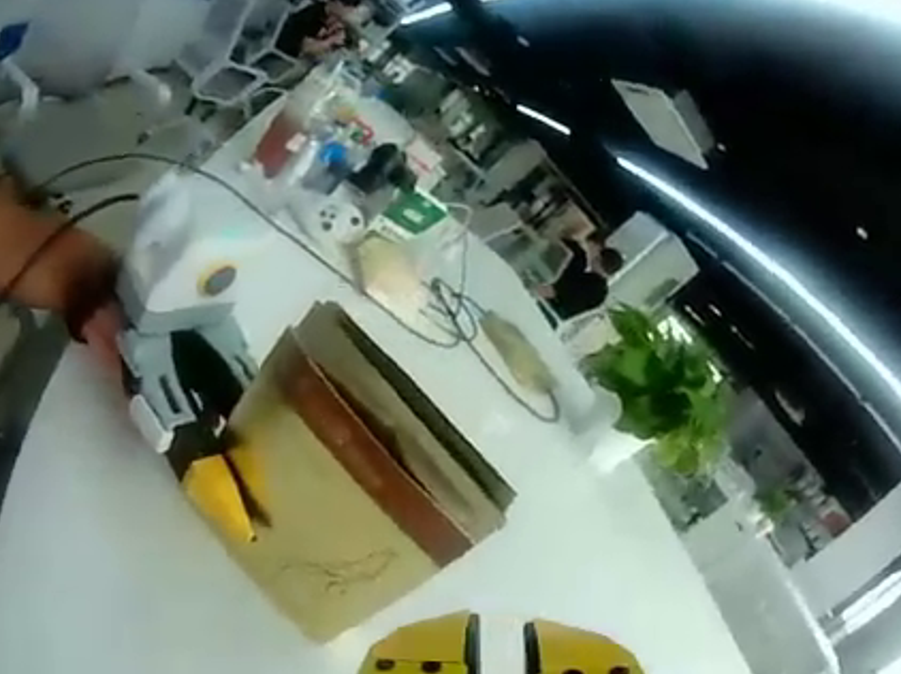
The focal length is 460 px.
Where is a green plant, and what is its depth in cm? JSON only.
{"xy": [662, 378], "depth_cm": 79.5}
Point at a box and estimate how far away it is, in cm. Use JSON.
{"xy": [378, 495], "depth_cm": 18.6}
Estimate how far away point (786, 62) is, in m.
1.791
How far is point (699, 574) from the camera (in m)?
1.020
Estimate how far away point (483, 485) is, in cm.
18.1
